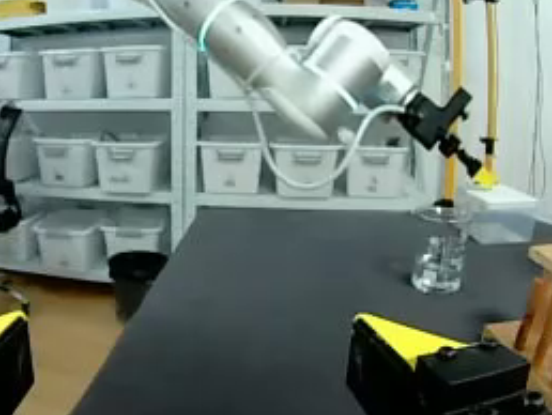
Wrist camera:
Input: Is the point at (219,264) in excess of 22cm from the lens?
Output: yes
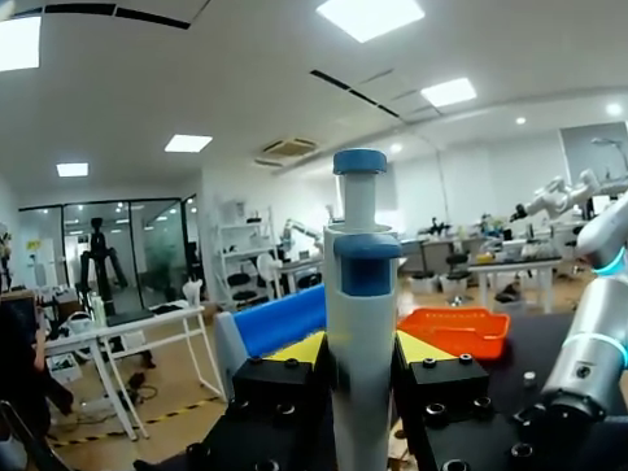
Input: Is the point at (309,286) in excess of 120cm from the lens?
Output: yes
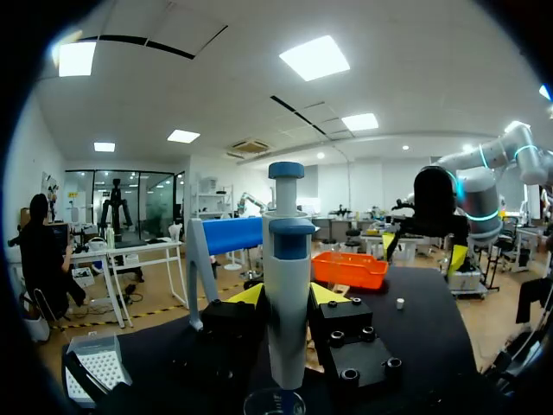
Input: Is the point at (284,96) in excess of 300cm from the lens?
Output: no
